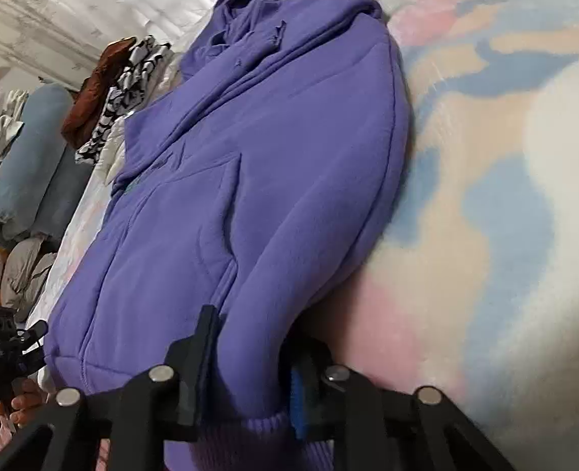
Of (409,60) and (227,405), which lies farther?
(409,60)

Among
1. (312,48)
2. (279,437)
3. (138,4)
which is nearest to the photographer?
(279,437)

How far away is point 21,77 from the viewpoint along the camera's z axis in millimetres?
1220

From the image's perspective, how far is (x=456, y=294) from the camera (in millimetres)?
75

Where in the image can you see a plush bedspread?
[525,188]

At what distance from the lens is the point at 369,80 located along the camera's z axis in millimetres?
153

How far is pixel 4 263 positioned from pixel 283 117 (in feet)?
4.261

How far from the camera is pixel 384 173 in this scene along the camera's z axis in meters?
0.109

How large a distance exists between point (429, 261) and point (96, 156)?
0.779 metres

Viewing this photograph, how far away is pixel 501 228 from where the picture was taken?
0.071 metres

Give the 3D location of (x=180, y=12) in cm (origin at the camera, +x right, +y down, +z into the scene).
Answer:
(-49.8, -111.5, 118.0)

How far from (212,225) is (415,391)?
0.131m

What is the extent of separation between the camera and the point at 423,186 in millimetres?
100

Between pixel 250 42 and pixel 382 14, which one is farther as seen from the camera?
pixel 250 42

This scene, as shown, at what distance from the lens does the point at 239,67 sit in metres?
0.314

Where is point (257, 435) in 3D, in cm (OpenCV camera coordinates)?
(-0.8, 6.1, 8.0)

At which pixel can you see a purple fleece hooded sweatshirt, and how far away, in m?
(246,188), 0.181 m

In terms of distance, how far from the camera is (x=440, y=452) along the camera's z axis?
49 mm

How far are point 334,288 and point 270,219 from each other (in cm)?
5.7
